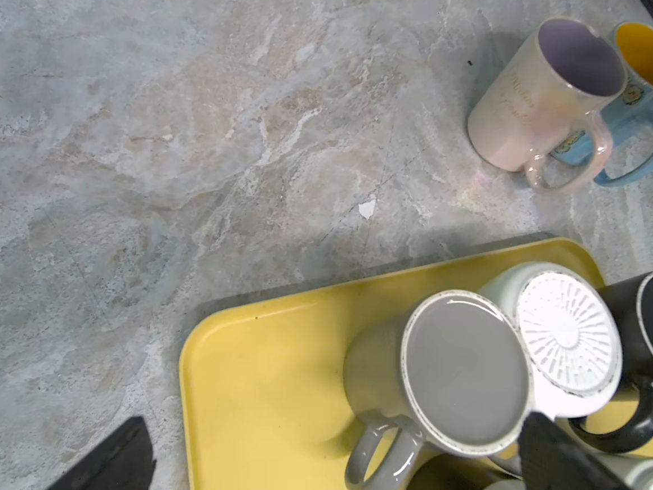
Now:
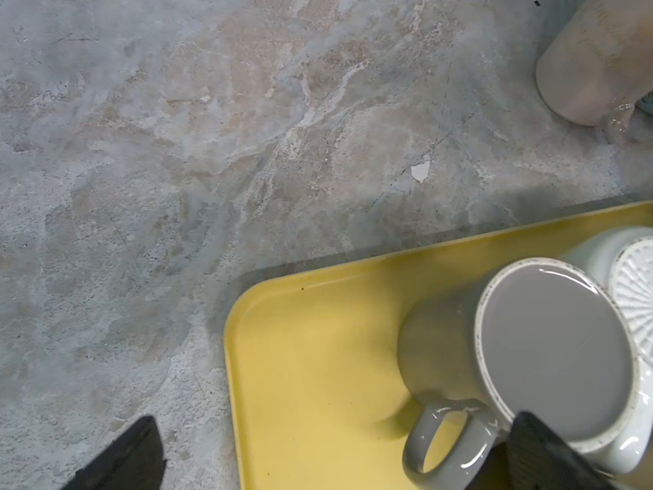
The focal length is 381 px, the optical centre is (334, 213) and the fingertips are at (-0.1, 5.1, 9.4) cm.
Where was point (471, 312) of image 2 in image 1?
[399, 337]
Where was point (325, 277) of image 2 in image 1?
[278, 306]
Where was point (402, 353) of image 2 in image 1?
[347, 376]
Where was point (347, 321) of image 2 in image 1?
[297, 348]
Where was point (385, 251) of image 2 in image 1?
[332, 282]
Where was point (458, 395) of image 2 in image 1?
[392, 412]
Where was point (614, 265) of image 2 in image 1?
[521, 295]
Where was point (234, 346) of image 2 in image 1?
[188, 374]
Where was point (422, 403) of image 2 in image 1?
[365, 422]
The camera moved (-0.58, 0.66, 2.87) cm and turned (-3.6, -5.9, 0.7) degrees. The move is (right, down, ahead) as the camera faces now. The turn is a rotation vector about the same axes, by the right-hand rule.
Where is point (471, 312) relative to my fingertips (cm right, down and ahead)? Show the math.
Same point in image 1: (399, 337)
Lens distortion: small
Corrected for the turn = (399, 337) rotated by (3.6, 5.9, -0.7) degrees = (440, 313)
Shift in x = 440 − 471 = -31 px
Pixels from centre = 440 − 334 = 106 px
Depth = (focal length × move right − pixels from centre × move ahead) / shift = (381 × (-0.58) − 106 × 2.87) / (-31) = (-220.98 − 304.22) / (-31) = -525.2 / (-31) = 16.9 cm
Right of the camera ≈ 6.1 cm
Down from the camera ≈ 4.1 cm
Offset = (right, down, depth) − fingertips = (6.1, 4.1, 16.9) − (-0.1, 5.1, 9.4) = (6.2, -1.0, 7.5) cm
Between the fingers? no
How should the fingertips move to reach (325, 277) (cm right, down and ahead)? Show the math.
Same point in image 1: (278, 306)
Lens distortion: small
Corrected for the turn = (278, 306) rotated by (3.6, 5.9, -0.7) degrees = (319, 281)
Shift in x = 319 − 325 = -6 px, too small to triangulate
Estimated depth ≈ 27.3 cm
Right of the camera ≈ -0.6 cm
Down from the camera ≈ 4.2 cm
Offset = (right, down, depth) − fingertips = (-0.6, 4.2, 27.3) − (-0.1, 5.1, 9.4) = (-0.5, -0.9, 17.9) cm
Between the fingers? no
